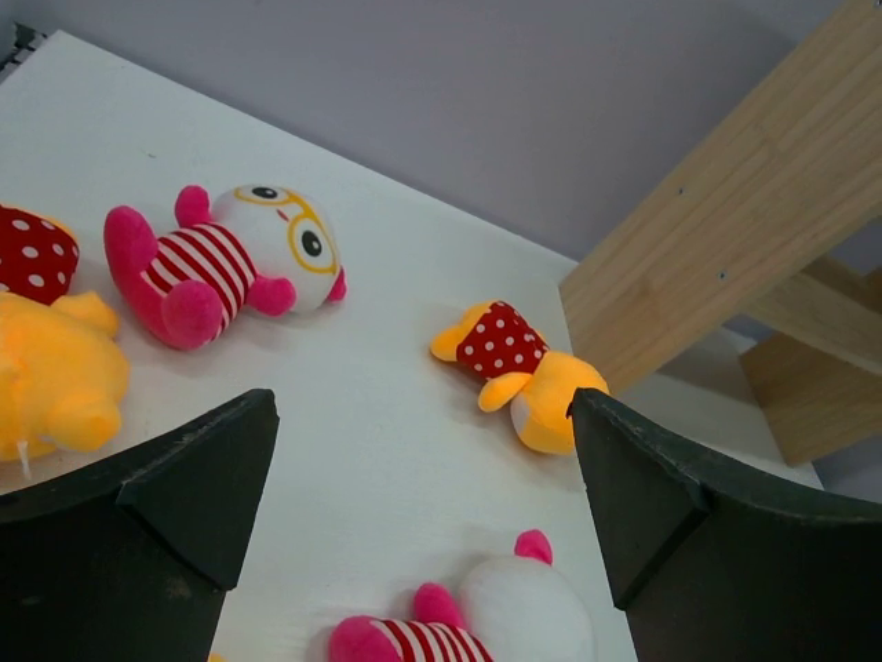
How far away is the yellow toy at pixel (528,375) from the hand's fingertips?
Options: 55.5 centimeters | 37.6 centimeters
37.6 centimeters

